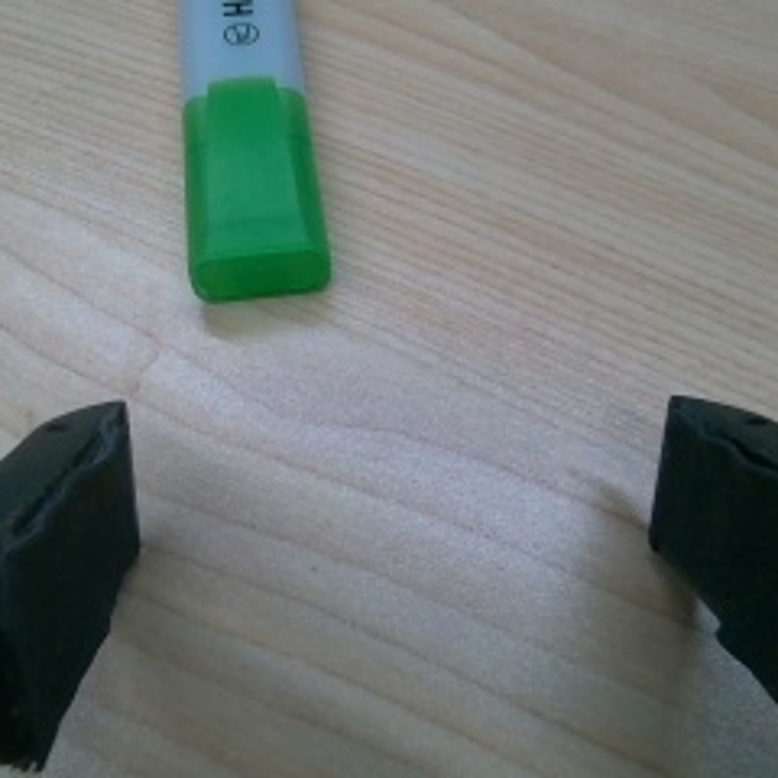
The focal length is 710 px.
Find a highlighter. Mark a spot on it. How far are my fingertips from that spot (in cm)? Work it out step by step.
Where the fingertips would meet: at (388, 429), depth ~ 11.2 cm
Highlighter: at (254, 196), depth ~ 12.2 cm
Forward = object depth - fingertip depth = 12.2 - 11.2 = 1.0 cm
Right of the fingertips ~ -2.2 cm
Down from the fingertips ~ -4.0 cm
Total distance = sqrt(forward**2 + right**2 + down**2) = sqrt(1.0**2 + (-2.2)**2 + (-4.0)**2) = 4.7 cm
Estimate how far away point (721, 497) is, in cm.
7.7
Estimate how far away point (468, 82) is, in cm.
15.6
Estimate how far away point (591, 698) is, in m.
0.097
